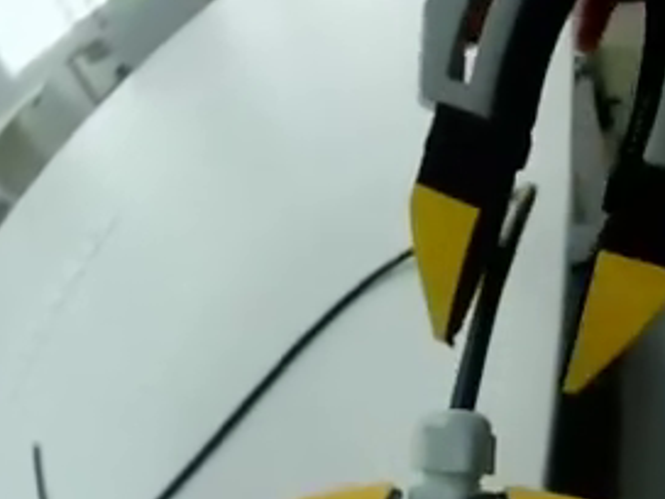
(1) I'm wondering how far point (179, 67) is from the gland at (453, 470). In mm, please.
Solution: 1174 mm
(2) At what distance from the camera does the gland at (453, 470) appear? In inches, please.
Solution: 4.3 in
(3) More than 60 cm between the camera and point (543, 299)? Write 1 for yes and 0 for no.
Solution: 0
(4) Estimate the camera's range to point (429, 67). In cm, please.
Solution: 12.6 cm
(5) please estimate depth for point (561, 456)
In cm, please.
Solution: 22.1 cm
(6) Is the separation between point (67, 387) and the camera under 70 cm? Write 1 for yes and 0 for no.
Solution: 1
